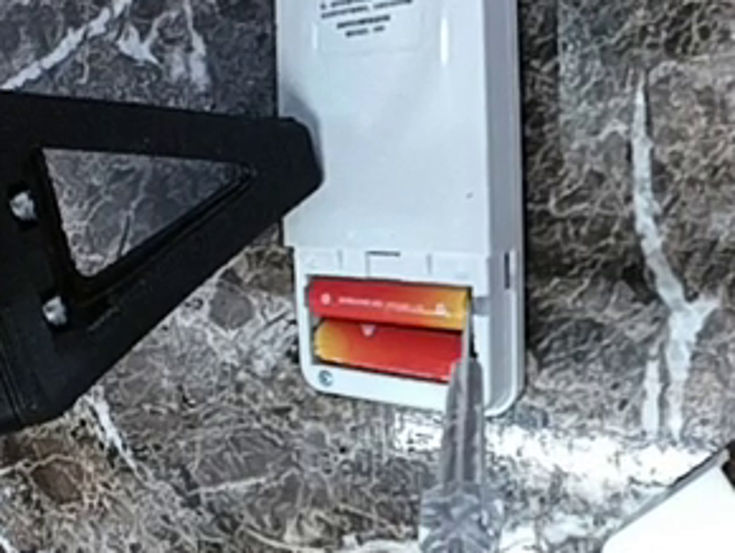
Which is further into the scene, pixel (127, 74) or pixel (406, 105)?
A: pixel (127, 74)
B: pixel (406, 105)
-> A
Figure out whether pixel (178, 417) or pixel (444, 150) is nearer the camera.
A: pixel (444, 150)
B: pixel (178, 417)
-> A
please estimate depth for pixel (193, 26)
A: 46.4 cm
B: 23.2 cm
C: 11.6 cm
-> B
